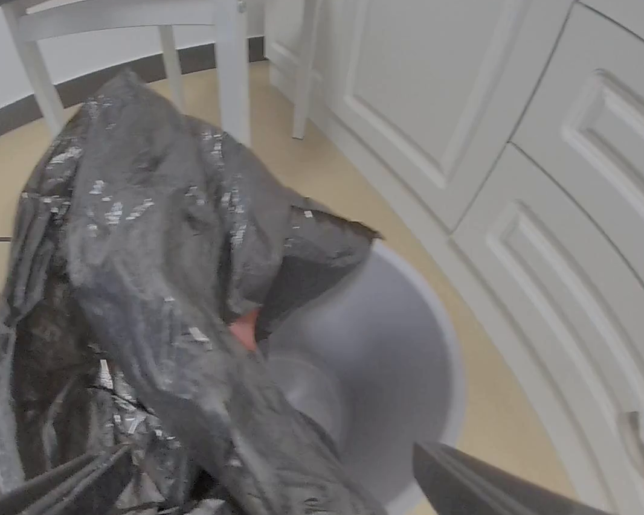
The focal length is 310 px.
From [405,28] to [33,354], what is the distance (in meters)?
0.585

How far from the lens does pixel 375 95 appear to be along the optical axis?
0.553m

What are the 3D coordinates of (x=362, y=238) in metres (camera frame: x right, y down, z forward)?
(0.030, -0.014, 0.231)

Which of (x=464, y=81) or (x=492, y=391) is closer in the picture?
(x=464, y=81)

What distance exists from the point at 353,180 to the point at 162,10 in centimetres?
49.3

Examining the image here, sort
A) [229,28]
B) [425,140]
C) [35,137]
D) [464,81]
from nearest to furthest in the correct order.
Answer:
[229,28], [464,81], [425,140], [35,137]

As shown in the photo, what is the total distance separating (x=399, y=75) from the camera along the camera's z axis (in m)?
0.484

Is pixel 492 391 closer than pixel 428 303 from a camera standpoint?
No

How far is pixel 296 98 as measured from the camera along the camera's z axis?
0.678 meters

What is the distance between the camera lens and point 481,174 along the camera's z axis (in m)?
0.419

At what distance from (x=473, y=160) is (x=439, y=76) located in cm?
12.9

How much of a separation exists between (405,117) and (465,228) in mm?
207

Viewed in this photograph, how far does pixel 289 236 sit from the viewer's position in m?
0.200

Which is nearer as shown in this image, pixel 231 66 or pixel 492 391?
pixel 231 66

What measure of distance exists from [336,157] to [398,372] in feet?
1.909

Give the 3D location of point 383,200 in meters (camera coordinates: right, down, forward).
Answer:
(0.127, -0.118, 0.651)

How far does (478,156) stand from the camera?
0.413 meters

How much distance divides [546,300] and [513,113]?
0.235 metres

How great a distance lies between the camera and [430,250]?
0.572 meters

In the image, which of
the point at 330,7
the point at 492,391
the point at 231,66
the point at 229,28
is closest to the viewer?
the point at 229,28

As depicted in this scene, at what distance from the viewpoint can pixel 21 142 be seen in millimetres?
657

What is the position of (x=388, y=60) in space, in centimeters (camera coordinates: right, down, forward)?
(12.0, -33.0, 48.9)

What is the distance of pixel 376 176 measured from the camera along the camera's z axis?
64.7 centimetres
